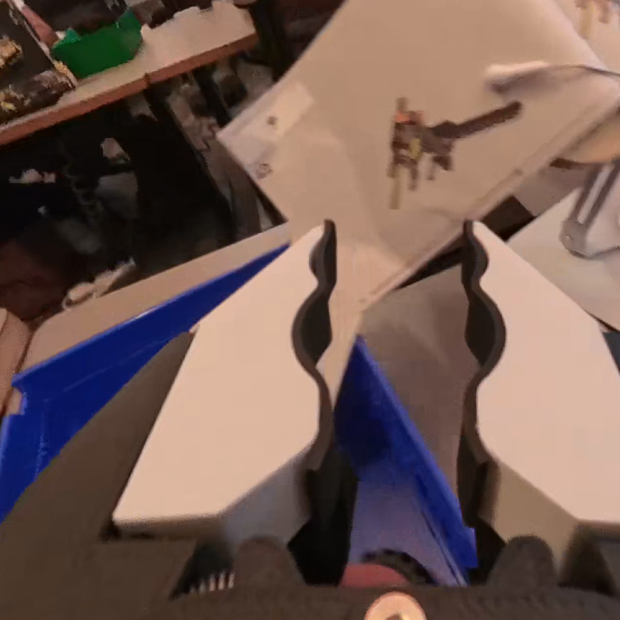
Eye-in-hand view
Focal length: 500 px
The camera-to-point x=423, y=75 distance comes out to 23cm.
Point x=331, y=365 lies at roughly 29cm from the camera.
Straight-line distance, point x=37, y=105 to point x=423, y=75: 166cm.
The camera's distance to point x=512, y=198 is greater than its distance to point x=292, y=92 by 20cm.
